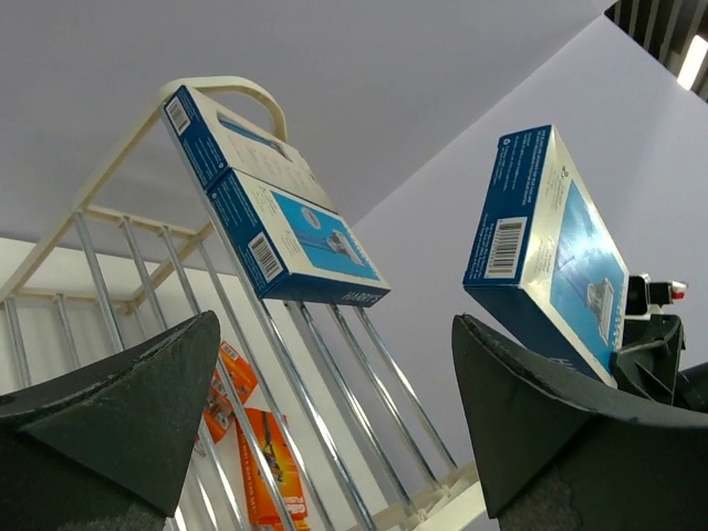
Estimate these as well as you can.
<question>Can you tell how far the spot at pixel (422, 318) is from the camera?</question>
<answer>38.9 in.</answer>
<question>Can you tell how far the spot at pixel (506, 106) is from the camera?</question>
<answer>37.9 in.</answer>
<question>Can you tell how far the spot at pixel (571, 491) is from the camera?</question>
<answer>2.7 in.</answer>
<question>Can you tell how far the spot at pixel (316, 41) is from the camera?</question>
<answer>23.8 in.</answer>
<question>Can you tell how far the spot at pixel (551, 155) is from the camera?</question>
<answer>10.1 in.</answer>
